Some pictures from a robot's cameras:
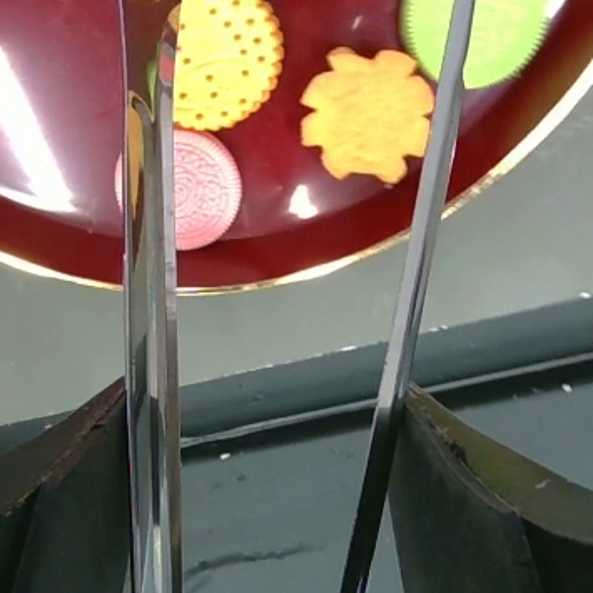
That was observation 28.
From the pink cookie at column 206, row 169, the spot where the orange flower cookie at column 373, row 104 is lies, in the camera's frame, 5.5 centimeters to the right, 1.7 centimeters up and 1.8 centimeters back.
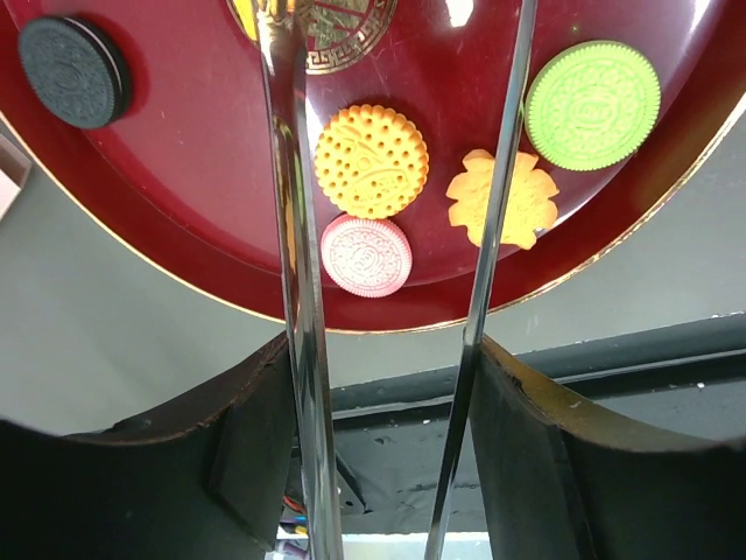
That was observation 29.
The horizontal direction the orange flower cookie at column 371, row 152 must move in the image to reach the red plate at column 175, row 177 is left.
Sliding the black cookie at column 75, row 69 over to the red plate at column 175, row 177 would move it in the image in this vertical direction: down.
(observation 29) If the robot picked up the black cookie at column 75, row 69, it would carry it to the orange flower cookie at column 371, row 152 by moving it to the right in the frame.
